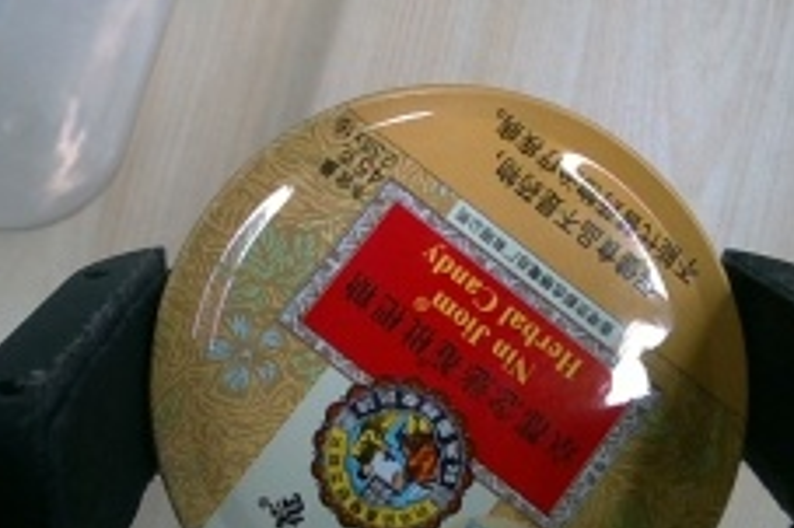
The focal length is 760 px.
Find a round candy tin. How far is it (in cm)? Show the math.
Location: (449, 351)
Edges: (155, 375), (743, 375)
Size in the image = 743 − 155 = 588 px
True size ≈ 6.6 cm
Distance from the camera = focal length × true size / size in the image = 760 × 6.6 / 588 = 8.5 cm
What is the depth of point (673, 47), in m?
0.221
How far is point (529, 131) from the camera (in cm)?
8.6
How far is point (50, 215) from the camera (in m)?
0.201
